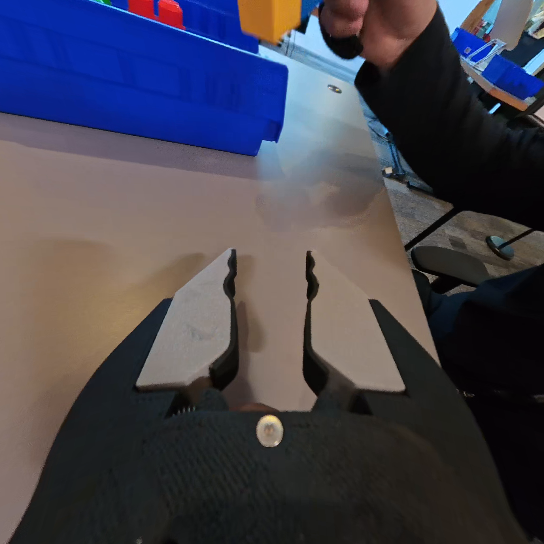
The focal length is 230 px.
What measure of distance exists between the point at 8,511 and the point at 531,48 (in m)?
4.15

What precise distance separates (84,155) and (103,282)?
0.14 meters

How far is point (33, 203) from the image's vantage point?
0.18 m

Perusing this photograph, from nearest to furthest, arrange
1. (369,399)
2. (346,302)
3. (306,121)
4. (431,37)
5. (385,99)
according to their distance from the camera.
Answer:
(369,399) → (346,302) → (431,37) → (385,99) → (306,121)

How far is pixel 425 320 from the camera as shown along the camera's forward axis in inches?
9.35

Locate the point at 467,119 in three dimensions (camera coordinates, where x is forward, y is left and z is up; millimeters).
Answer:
(288, -247, 192)

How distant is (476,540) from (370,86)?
1.292 ft

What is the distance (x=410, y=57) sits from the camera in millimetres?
250

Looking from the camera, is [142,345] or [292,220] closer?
[142,345]

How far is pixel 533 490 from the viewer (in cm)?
26.2

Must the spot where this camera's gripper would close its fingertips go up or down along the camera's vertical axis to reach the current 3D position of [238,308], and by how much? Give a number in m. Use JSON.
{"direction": "down", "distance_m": 0.045}

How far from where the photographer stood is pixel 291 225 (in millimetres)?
252

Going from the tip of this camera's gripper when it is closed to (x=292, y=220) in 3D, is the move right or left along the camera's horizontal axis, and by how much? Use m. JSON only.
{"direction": "right", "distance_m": 0.024}

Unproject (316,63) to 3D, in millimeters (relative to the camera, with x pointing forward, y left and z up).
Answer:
(3023, -584, 2756)

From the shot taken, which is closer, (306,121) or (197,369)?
(197,369)

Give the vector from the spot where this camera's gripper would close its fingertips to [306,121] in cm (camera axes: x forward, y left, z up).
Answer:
(24.1, -6.1, 24.4)

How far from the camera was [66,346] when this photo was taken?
0.14 meters

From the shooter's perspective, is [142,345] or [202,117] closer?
[142,345]

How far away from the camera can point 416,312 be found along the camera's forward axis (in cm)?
24.1

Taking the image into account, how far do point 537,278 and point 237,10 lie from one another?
1.768ft

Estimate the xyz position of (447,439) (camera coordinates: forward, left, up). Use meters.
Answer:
(0.052, -0.040, -0.038)

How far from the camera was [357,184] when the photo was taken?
0.34 metres

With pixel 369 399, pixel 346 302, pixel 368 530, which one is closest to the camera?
pixel 368 530

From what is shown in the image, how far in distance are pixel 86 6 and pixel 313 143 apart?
280 millimetres

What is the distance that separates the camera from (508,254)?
71.61 inches

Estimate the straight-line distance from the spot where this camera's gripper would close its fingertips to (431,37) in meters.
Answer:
0.29

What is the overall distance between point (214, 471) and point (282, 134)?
1.287 ft
